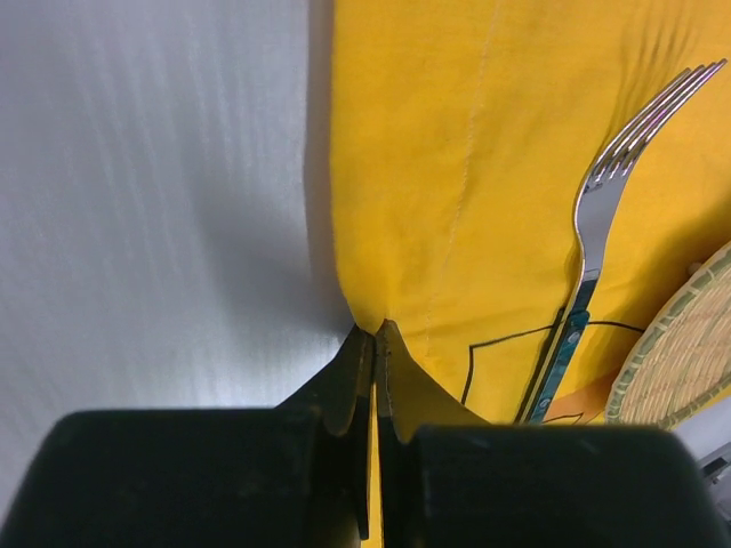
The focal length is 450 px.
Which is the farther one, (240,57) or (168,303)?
(168,303)

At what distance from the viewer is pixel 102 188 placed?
88 mm

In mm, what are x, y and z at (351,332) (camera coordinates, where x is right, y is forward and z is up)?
(-6, 129, -17)

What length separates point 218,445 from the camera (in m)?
0.033

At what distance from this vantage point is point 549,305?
0.181 metres

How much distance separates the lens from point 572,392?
0.796ft

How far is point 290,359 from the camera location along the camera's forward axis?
0.446 ft

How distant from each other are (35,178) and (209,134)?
1.28 inches

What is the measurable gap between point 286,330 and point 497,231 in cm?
7.4

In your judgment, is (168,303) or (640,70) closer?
(168,303)

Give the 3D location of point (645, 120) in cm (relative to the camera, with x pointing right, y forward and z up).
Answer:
(9.1, 14.6, 5.1)

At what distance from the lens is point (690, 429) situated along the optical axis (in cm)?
43.7

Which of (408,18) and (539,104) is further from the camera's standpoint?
(539,104)

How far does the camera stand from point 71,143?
8.1 cm

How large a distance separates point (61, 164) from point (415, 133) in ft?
0.251

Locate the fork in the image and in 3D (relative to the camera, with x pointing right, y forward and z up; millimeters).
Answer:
[594, 218], at (82, 163, 21)

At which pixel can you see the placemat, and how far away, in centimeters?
(457, 171), 12.5 centimeters

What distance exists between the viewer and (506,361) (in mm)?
192

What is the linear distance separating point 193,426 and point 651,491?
33 mm
